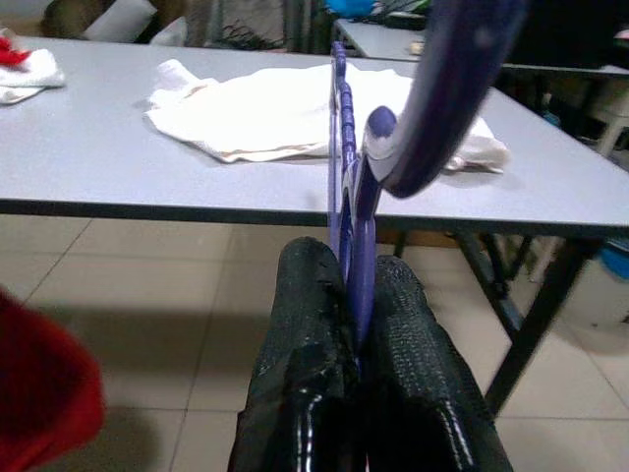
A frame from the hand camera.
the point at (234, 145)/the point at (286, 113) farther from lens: point at (286, 113)
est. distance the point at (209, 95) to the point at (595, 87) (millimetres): 1059
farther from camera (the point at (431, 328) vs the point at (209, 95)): point at (209, 95)
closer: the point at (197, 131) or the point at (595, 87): point at (197, 131)
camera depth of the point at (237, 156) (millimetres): 443
